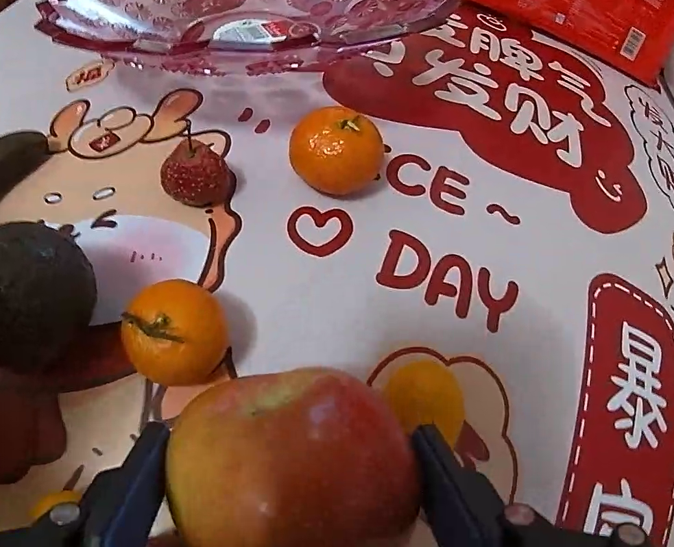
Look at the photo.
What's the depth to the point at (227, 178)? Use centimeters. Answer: 19.2
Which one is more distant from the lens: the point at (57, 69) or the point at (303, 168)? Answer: point at (57, 69)
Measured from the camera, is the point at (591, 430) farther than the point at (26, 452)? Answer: yes
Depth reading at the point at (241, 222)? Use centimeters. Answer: 19.3
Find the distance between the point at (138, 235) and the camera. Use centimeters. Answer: 18.3
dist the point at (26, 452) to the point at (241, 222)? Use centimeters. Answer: 14.4
